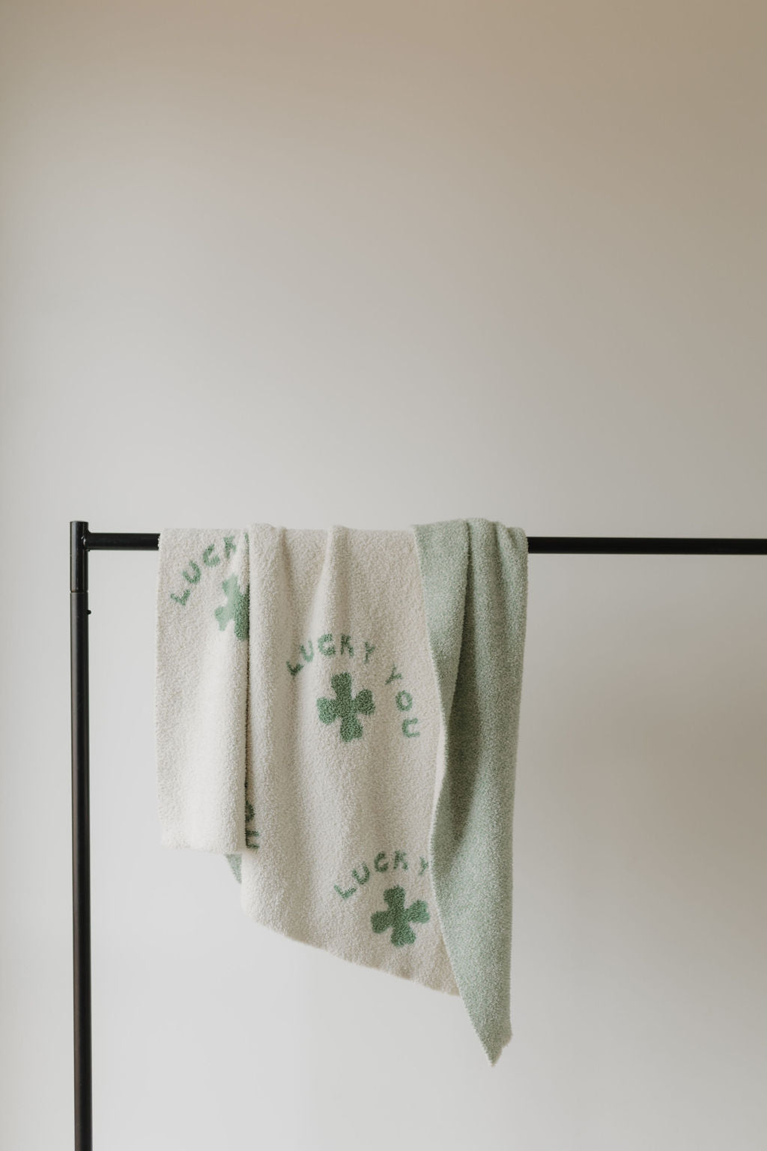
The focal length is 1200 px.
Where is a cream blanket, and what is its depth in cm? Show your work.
Pixel: (354, 736)
Edge pixels: (267, 525), (492, 1059)
Size in pixels = √((492 - 267)² + (1059 - 525)²) = 579 px
Real size ≈ 65.0 cm
Depth = focal length · real size / size in pixels = 1200 · 65.0 / 579 = 134.7 cm
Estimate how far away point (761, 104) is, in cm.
181.1
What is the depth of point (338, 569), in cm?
134.2
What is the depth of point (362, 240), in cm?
181.4
